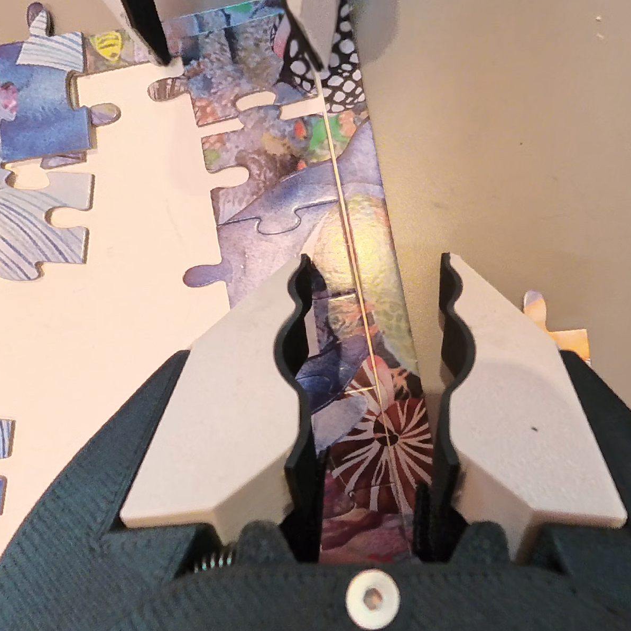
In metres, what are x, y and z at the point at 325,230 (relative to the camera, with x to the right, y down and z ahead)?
(0.005, -0.031, 0.156)

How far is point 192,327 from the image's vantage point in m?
0.164

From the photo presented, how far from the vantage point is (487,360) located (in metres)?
0.085

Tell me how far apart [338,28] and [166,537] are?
17.2 centimetres

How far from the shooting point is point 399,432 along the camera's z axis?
0.148 metres

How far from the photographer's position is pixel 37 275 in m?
0.176

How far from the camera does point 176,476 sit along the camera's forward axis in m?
0.071

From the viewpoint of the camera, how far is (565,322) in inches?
5.49

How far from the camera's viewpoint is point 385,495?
0.486 ft

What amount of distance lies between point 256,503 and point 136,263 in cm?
12.4

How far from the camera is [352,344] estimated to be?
0.501 ft

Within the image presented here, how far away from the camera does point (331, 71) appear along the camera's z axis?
0.159 m

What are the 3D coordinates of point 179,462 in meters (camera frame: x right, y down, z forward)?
(-0.021, 0.024, 0.074)

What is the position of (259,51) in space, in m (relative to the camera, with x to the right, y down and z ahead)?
(-0.019, -0.100, 0.164)
